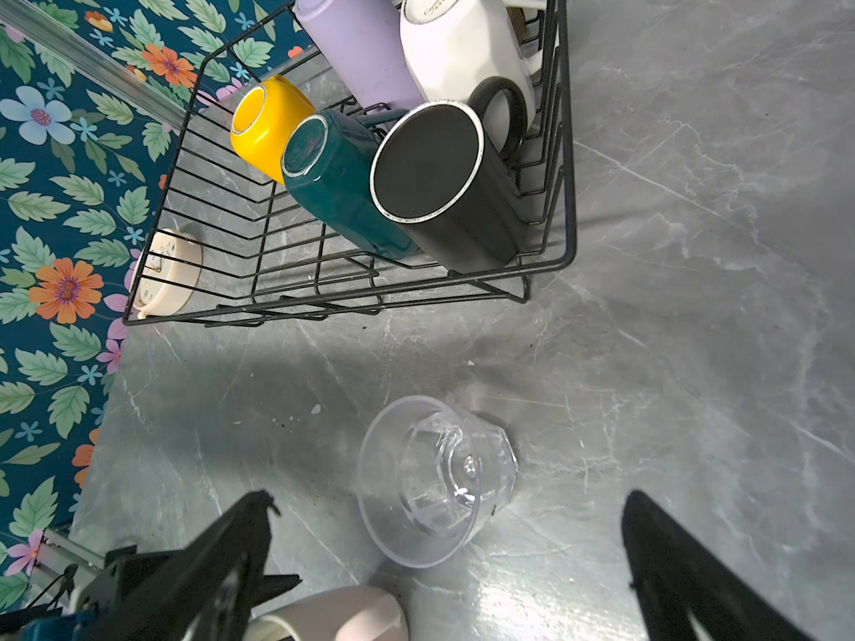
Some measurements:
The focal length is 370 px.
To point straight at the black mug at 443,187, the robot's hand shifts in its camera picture up.
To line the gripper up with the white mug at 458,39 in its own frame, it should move 0.6 in right and 4.6 in up.
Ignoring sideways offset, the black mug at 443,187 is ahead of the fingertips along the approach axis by 6.2 in.
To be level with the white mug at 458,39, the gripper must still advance 8.6 in.
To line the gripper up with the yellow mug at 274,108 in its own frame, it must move 3.1 in up.
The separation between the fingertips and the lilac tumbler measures 12.5 in.
